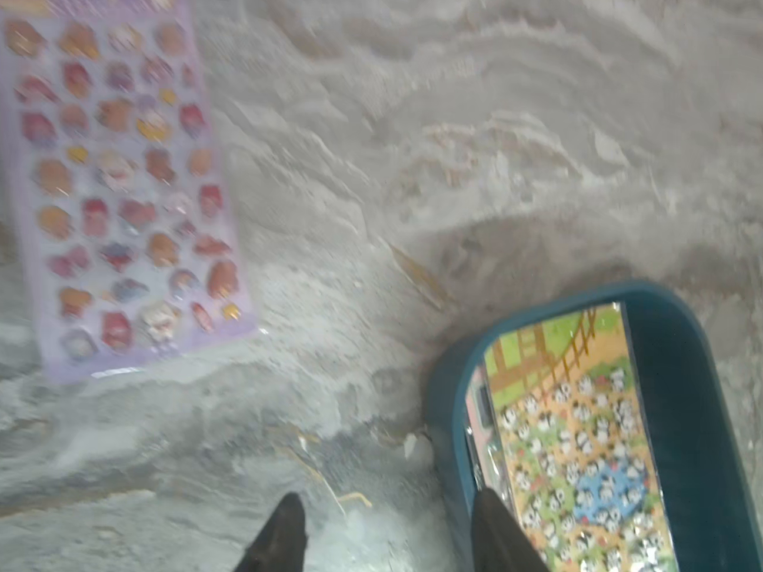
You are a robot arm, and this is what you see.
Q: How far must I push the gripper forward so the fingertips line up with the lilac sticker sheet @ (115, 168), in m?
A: 0.145
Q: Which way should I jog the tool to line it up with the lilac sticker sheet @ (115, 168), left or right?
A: left
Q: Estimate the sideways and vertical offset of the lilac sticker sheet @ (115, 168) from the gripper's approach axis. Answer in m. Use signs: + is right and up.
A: -0.140, 0.046
